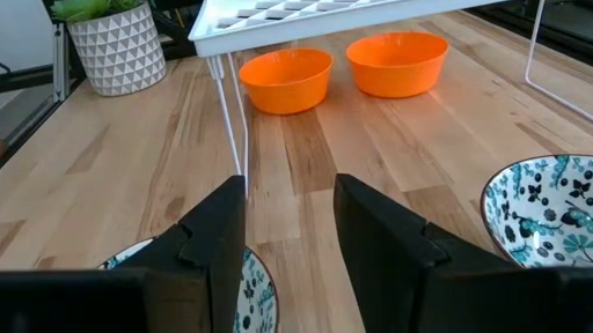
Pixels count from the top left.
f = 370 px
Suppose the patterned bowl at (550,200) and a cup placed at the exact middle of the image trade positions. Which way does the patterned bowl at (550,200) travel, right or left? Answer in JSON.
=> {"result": "left"}
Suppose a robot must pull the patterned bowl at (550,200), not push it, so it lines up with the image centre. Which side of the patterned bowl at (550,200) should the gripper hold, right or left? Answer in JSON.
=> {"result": "left"}
